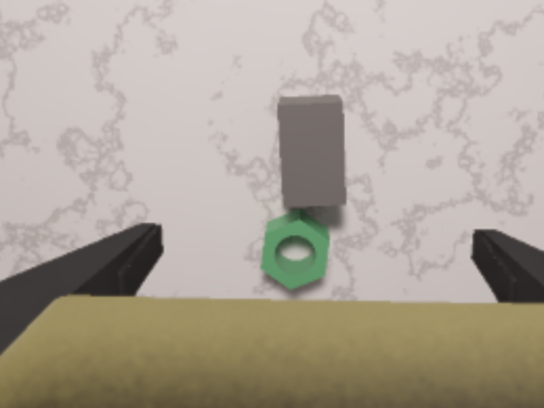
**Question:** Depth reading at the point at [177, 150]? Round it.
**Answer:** Close to 10 inches.

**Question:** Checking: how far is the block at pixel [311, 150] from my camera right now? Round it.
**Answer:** The depth is 9 inches.

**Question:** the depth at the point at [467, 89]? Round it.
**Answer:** 10 inches from the camera.

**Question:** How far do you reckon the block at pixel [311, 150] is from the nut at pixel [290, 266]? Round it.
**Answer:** approx 3 inches

